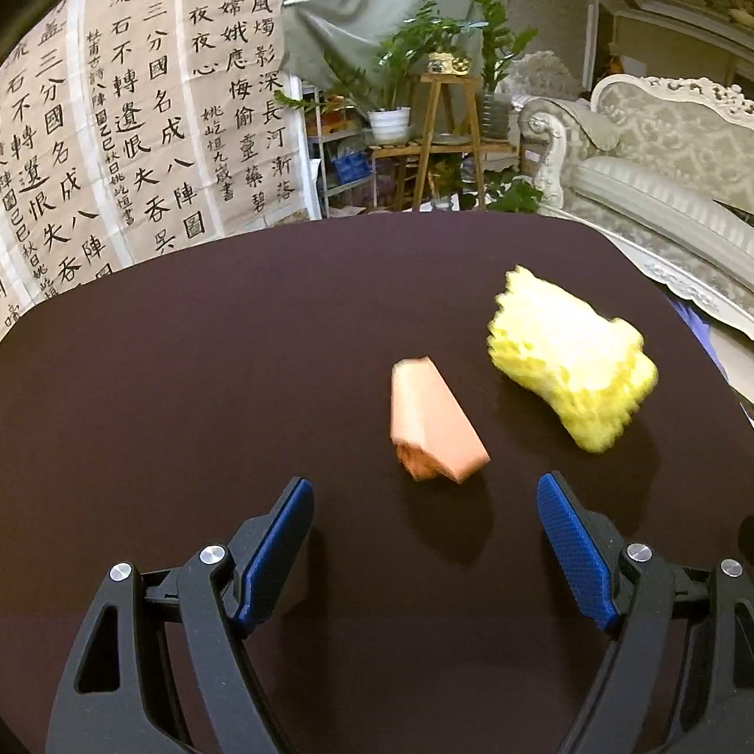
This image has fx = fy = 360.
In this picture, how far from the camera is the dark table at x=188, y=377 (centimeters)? Estimated at 16.4 centimeters.
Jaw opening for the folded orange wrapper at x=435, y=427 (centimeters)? I'd estimate 2.8 centimeters.
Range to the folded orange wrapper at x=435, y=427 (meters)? Somewhere near 0.118 meters.
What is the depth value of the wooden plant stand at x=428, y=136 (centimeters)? About 98.9 centimeters.
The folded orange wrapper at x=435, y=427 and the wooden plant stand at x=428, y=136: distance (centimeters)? That's roughly 123.9 centimeters.
